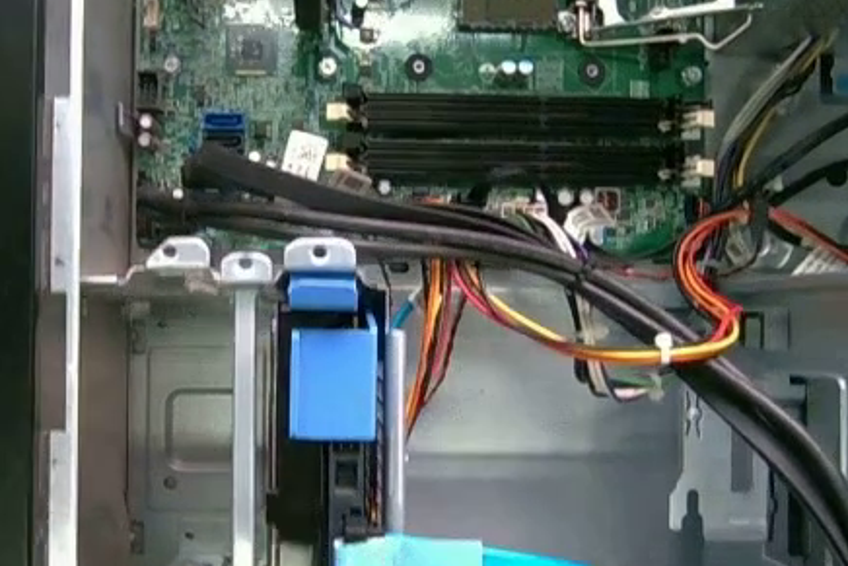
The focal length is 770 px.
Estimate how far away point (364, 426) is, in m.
0.187
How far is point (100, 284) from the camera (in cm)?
19.5
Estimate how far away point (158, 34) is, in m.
0.328
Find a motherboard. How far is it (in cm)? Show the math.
Pixel: (415, 67)
Endpoints: (138, 40), (702, 50)
Span in pixels = √((702 − 138)² + (50 − 40)²) = 564 px
True span ≈ 24.5 cm
Depth = focal length × true span ÷ span in pixels = 770 × 24.5 ÷ 564 = 33.4 cm
